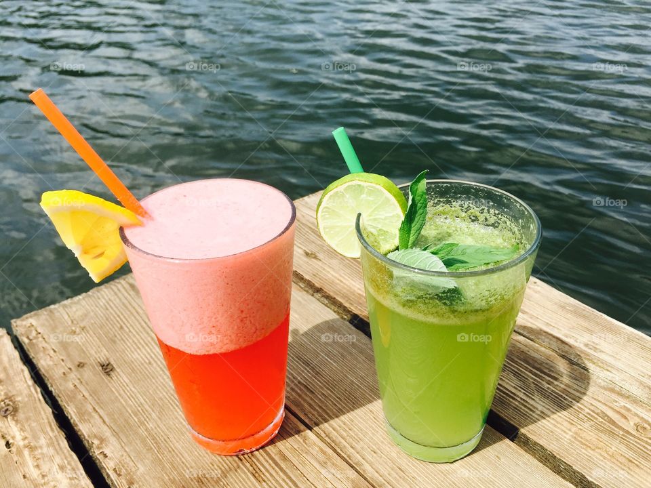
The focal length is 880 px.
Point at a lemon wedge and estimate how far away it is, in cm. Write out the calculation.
Location: (89, 229)
Opposite edges: (54, 191), (122, 264)
Size in pixels = sqrt((122 - 54)^2 + (264 - 191)^2) = 100 px
Physical size ≈ 5.0 cm
Depth = focal length * physical size / size in pixels = 880 * 5.0 / 100 = 44.0 cm
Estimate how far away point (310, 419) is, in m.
0.498
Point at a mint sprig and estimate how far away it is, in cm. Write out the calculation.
Location: (470, 255)
Opposite edges: (424, 250), (517, 253)
Size in pixels = sqrt((517 - 424)^2 + (253 - 250)^2) = 93 px
Physical size ≈ 4.6 cm
Depth = focal length * physical size / size in pixels = 880 * 4.6 / 93 = 43.5 cm
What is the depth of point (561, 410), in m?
0.502
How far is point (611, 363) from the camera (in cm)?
52.9
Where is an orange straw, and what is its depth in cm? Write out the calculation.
Location: (86, 152)
Opposite edges: (34, 92), (146, 217)
Size in pixels = sqrt((146 - 34)^2 + (217 - 92)^2) = 168 px
Physical size ≈ 8.4 cm
Depth = focal length * physical size / size in pixels = 880 * 8.4 / 168 = 44.0 cm
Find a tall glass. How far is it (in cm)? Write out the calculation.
Location: (446, 322)
Opposite edges: (418, 456), (477, 184)
Size in pixels = sqrt((477 - 418)^2 + (456 - 184)^2) = 278 px
Physical size ≈ 14.6 cm
Depth = focal length * physical size / size in pixels = 880 * 14.6 / 278 = 46.2 cm
